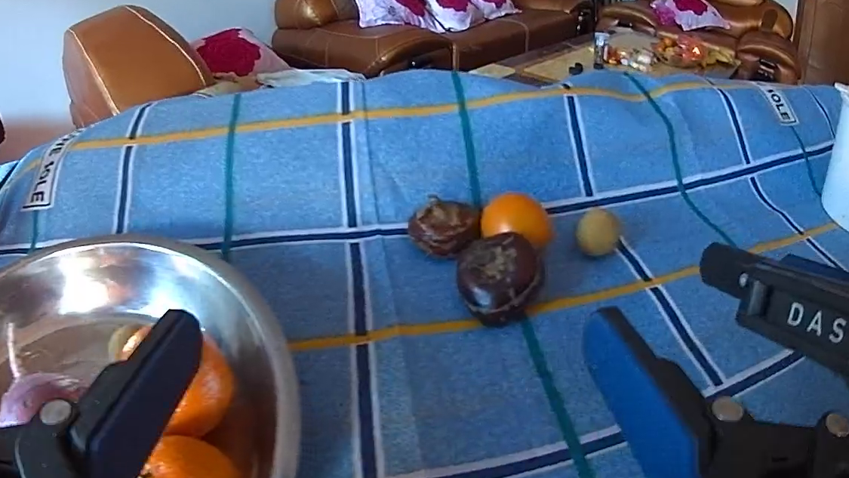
gripper aperture needed for the dark brown fruit seen at <499, 276>? Tell me briefly. I'd put it at 0.041 meters.
Give me the depth of the dark brown fruit seen at <499, 276>. Tell me briefly. That's 0.206 meters.
Quick one: depth of the blue plaid cloth? Tell me briefly. About 0.156 meters from the camera.
